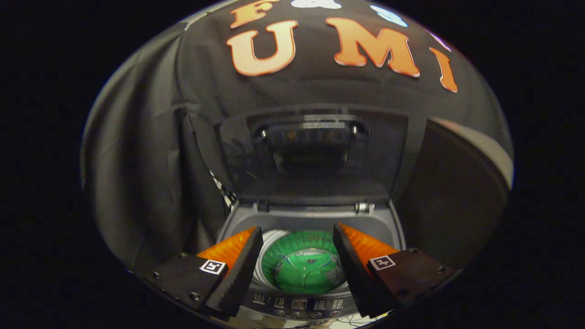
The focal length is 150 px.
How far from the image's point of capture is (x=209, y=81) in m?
0.486

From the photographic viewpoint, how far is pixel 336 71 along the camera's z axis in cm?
40.3

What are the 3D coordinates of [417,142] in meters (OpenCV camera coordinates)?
(0.540, -0.144, 0.495)

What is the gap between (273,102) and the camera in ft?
1.742

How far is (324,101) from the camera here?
19.37 inches

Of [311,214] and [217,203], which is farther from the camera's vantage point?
[217,203]

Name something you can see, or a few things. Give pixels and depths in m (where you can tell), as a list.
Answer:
- lid (315, 155)
- washing machine (311, 220): 0.299 m
- drum (303, 265)

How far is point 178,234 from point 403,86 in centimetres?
129.6

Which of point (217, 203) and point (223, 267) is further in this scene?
point (217, 203)

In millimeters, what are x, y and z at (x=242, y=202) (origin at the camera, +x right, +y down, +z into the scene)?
(-134, 91, 352)

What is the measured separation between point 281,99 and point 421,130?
0.612m

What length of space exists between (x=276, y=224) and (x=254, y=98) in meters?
0.542

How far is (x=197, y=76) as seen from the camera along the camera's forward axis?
443mm

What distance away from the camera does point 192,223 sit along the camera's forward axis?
2.266 feet

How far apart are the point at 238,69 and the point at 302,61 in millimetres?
267

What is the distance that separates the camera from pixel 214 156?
0.691 meters

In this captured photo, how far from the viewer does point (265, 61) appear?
1.362 feet

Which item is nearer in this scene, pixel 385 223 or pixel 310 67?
pixel 385 223
